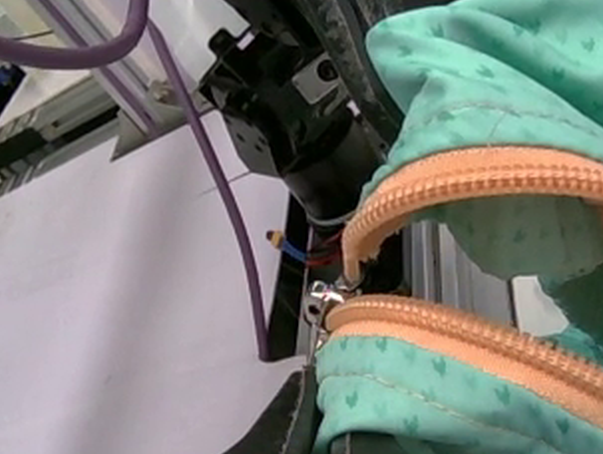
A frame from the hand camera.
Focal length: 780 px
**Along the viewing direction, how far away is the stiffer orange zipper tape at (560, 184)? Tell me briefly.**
I'd say 11.9 cm.

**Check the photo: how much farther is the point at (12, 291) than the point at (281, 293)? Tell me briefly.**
The point at (12, 291) is 27.0 cm farther back.

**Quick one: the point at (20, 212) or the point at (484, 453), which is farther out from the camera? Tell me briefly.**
The farther one is the point at (20, 212).

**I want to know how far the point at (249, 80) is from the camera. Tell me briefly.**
It's roughly 43.2 cm from the lens.

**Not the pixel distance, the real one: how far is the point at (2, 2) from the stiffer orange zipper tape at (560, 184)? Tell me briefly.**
About 107.1 cm.

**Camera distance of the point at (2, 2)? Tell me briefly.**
Estimated at 106.3 cm.

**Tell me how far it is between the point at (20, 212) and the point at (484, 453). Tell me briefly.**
89.8 cm

